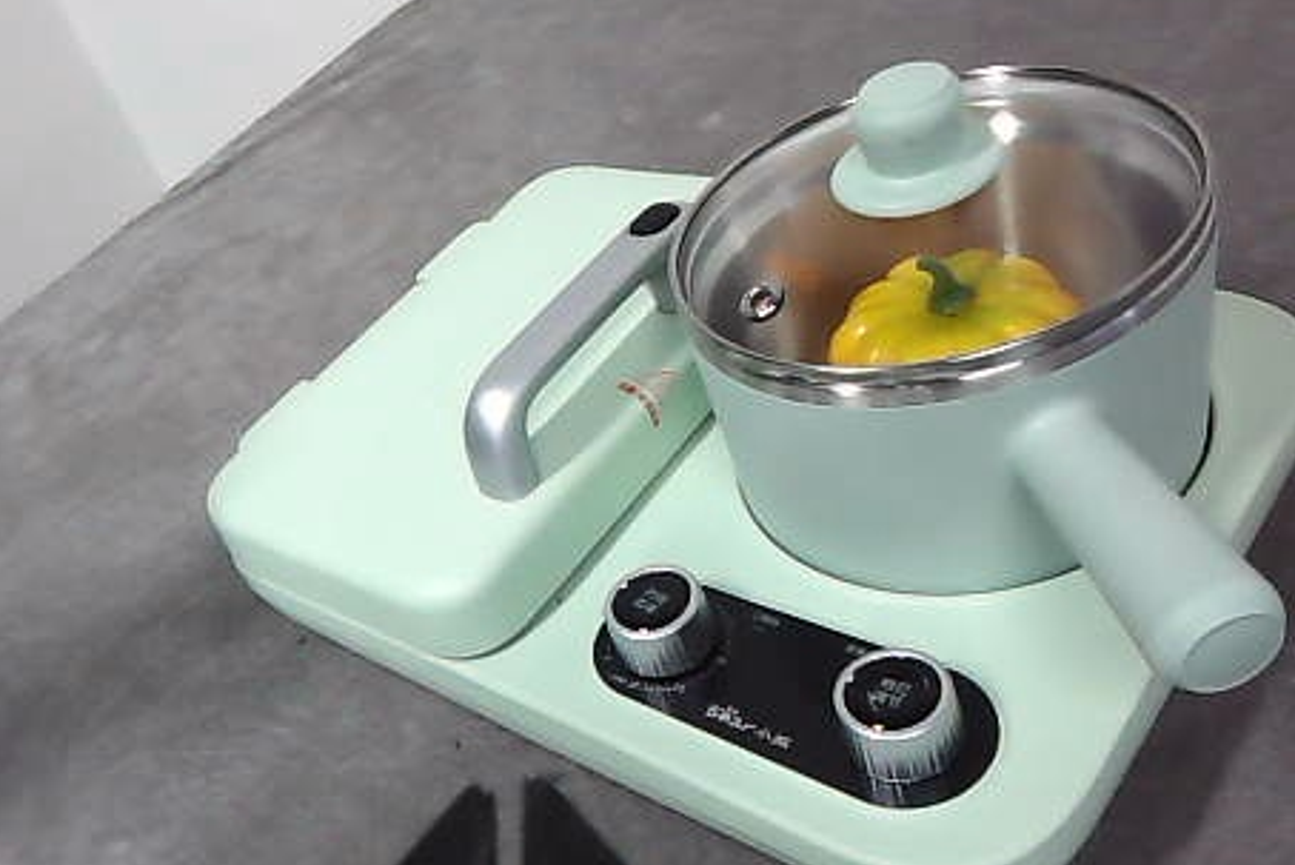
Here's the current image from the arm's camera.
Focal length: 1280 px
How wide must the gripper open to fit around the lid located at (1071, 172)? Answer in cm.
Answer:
9.6 centimeters
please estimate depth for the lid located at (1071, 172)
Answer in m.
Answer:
0.394 meters
